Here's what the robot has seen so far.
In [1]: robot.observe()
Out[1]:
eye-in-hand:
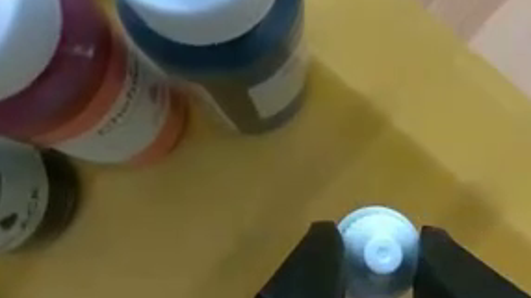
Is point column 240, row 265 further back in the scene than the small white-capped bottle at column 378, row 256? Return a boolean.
true
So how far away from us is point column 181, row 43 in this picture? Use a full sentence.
Point column 181, row 43 has a depth from the camera of 10.5 centimeters.
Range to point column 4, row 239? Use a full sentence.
Looking through the camera, point column 4, row 239 is about 15.3 centimeters away.
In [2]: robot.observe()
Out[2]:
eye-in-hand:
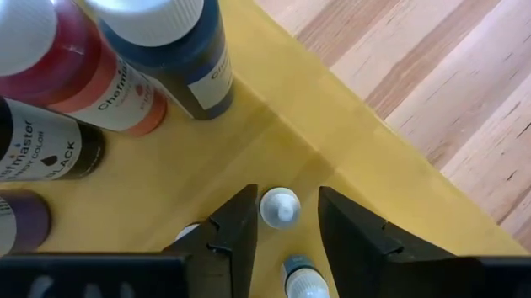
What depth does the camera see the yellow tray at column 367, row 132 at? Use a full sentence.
From the lens, the yellow tray at column 367, row 132 is about 15.7 centimeters away.
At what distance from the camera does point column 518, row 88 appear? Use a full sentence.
From where the picture was taken, point column 518, row 88 is about 16.3 centimeters away.
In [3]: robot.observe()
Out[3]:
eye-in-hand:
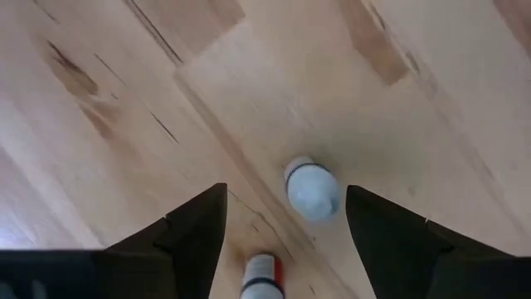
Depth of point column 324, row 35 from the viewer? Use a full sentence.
Judging by eye, point column 324, row 35 is 11.8 centimeters from the camera.
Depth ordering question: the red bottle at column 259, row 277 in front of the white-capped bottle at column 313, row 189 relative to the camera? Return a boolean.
false
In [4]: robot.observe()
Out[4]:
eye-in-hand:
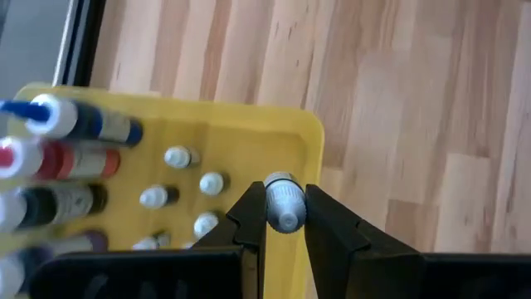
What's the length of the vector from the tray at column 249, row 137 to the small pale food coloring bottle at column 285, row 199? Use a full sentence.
The distance separating the tray at column 249, row 137 and the small pale food coloring bottle at column 285, row 199 is roughly 17.3 centimeters.
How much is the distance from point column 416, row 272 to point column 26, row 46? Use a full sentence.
The estimated distance from point column 26, row 46 to point column 416, row 272 is 40.4 centimeters.
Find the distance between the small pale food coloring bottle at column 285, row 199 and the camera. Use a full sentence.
The camera depth at the small pale food coloring bottle at column 285, row 199 is 9.2 centimeters.
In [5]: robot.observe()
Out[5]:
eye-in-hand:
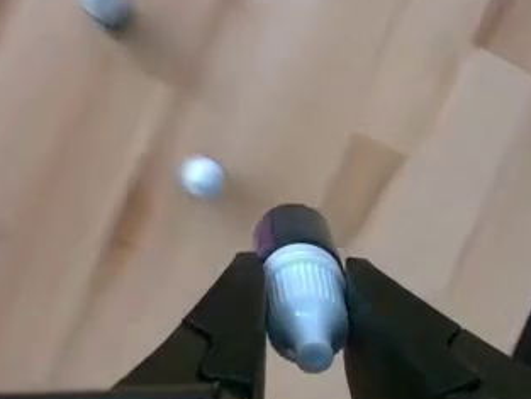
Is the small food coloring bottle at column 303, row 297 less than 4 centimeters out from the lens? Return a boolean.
false
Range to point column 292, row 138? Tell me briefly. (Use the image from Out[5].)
Point column 292, row 138 sits 28.5 centimeters from the camera.
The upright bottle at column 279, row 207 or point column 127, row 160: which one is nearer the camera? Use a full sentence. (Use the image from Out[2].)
Looking at the upright bottle at column 279, row 207 and point column 127, row 160, the camera sits closer to the upright bottle at column 279, row 207.
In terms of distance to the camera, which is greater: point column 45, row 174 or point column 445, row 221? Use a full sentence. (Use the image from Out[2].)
Of point column 45, row 174 and point column 445, row 221, the more distant from the viewpoint is point column 445, row 221.
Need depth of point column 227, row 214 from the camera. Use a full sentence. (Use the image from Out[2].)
Point column 227, row 214 appears at a camera distance of 7.9 centimeters.
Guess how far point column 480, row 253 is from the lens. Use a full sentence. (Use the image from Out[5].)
Point column 480, row 253 appears at a camera distance of 29.9 centimeters.
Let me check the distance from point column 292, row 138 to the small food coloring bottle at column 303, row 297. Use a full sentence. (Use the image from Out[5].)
The distance from point column 292, row 138 to the small food coloring bottle at column 303, row 297 is 19.8 centimeters.
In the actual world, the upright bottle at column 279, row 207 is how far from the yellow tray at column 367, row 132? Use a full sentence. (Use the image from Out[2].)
The distance from the upright bottle at column 279, row 207 to the yellow tray at column 367, row 132 is 8.3 centimeters.
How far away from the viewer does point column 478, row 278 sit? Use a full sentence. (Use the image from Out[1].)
Judging by eye, point column 478, row 278 is 7.9 centimeters from the camera.
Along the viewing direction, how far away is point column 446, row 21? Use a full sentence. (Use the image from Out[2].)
Point column 446, row 21 appears at a camera distance of 16.6 centimeters.
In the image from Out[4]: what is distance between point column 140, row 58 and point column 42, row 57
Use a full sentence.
Measured in 3D, the distance from point column 140, row 58 to point column 42, row 57 is 10.9 centimeters.
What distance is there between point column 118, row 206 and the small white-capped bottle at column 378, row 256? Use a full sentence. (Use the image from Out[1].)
Measured in 3D, the distance from point column 118, row 206 to the small white-capped bottle at column 378, row 256 is 10.9 centimeters.
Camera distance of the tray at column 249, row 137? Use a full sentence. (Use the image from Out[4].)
The tray at column 249, row 137 appears at a camera distance of 26.1 centimeters.
